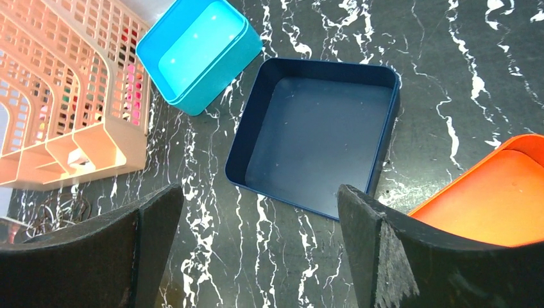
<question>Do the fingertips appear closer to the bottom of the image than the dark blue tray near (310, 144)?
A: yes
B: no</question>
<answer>A</answer>
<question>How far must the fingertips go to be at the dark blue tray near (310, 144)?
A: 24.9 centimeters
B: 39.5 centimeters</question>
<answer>A</answer>
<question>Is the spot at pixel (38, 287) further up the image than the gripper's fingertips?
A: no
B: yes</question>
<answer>A</answer>
